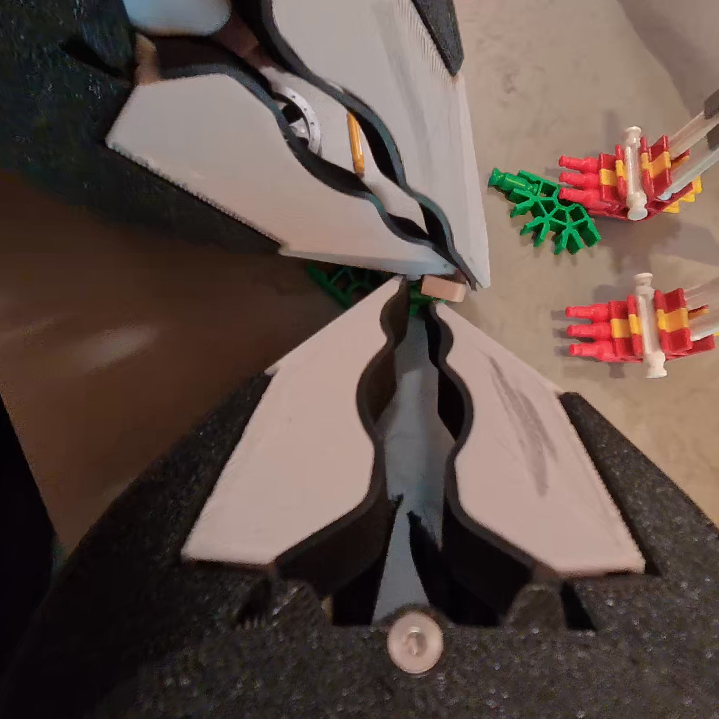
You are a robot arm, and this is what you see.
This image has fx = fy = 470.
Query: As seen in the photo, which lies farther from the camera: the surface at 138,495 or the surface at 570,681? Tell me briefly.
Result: Looks like the surface at 138,495.
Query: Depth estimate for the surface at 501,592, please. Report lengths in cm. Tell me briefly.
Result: 7.1 centimetres from the camera.
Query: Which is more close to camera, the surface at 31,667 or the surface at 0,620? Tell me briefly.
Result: the surface at 31,667
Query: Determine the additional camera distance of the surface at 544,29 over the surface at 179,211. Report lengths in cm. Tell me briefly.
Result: About 7.4 centimetres further away.
